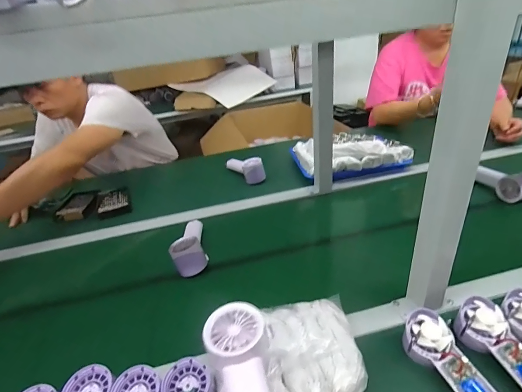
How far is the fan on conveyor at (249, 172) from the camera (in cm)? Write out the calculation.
Endpoints: (226, 167), (264, 167)
Physical size: about 11.9 cm
Size in pixels = 264 - 226 = 38 px
Focal length: about 320 px
Depth = focal length * physical size / size in pixels = 320 * 11.9 / 38 = 100.2 cm
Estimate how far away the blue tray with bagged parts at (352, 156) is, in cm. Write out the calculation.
Endpoints: (296, 164), (409, 146)
Physical size: about 36.0 cm
Size in pixels = sqrt((409 - 296)^2 + (164 - 146)^2) = 114 px
Depth = focal length * physical size / size in pixels = 320 * 36.0 / 114 = 101.1 cm
